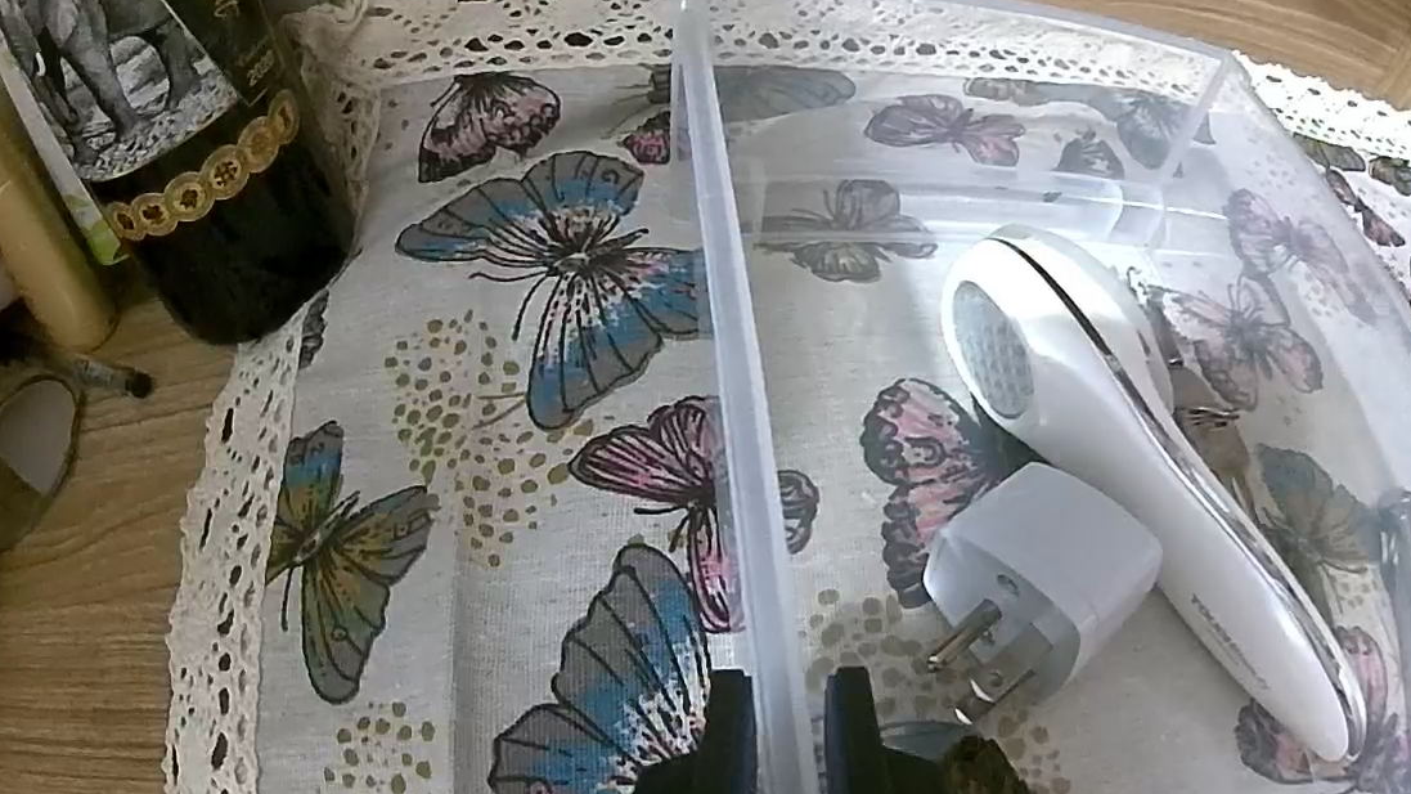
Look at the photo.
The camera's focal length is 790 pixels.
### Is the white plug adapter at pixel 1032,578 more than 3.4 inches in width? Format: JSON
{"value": false}

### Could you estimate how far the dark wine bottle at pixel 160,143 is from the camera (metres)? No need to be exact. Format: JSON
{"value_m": 0.13}

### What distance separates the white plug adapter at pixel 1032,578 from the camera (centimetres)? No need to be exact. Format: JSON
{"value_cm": 13}

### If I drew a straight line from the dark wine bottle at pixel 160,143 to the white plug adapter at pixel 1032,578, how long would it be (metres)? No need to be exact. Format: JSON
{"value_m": 0.22}

